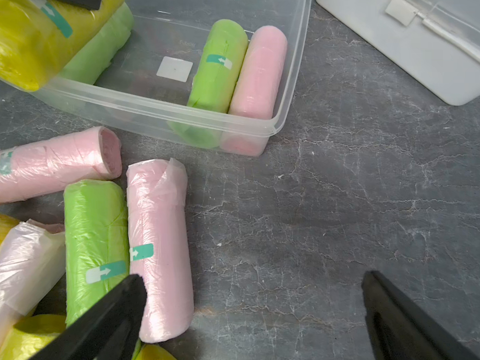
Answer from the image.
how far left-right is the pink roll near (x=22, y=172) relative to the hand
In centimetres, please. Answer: Left by 21.2 centimeters
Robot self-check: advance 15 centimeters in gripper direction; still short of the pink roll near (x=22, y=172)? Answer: No
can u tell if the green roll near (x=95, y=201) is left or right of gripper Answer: Left
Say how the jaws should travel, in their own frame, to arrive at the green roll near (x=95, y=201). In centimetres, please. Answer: Left by 14.0 centimeters, then down by 3.2 centimeters, then forward by 10.3 centimeters
